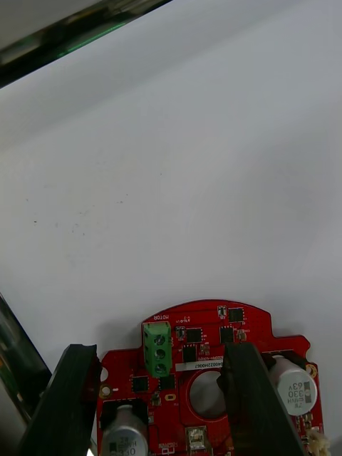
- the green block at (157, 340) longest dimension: 2 centimetres
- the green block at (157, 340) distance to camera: 10 centimetres
